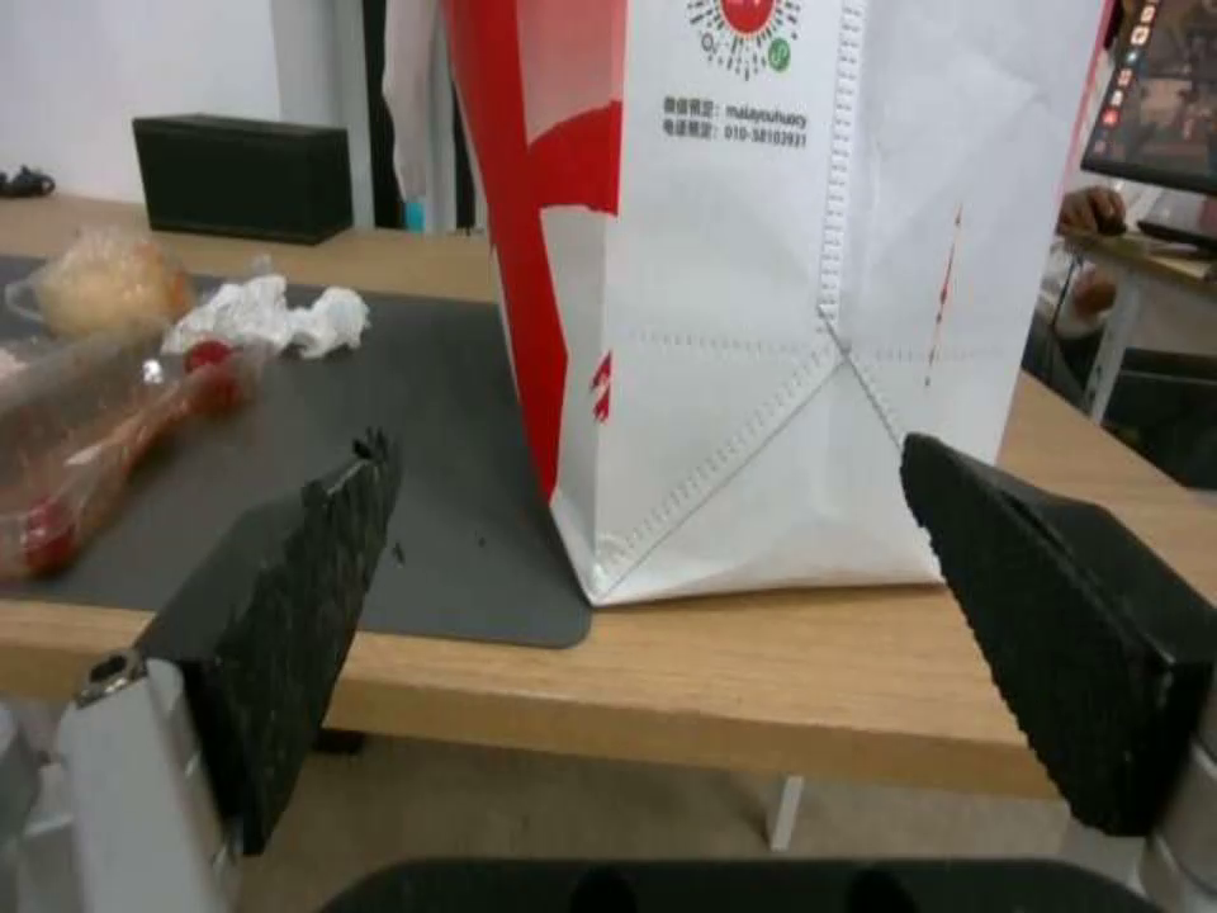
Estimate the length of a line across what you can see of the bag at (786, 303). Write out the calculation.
Real size ≈ 24.7 cm
Edge pixels: (502, 303), (1033, 303)
Size in the image = 1033 - 502 = 531 px
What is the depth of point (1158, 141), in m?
1.032
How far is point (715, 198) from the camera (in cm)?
24.5
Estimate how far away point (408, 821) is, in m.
1.090
